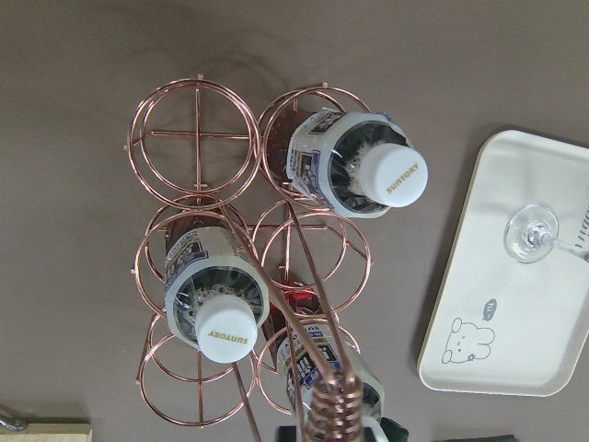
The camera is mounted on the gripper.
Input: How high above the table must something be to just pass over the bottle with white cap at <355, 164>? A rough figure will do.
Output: 0.20 m
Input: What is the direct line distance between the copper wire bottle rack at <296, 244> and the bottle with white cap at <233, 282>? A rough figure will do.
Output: 0.18 m
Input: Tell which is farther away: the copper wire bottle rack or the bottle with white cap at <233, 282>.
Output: the copper wire bottle rack
